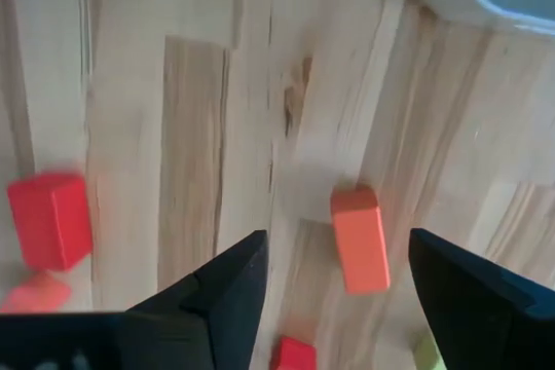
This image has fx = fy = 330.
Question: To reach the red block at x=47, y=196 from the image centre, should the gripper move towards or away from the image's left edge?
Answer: towards

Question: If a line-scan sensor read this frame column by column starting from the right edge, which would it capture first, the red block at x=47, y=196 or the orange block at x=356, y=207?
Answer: the orange block

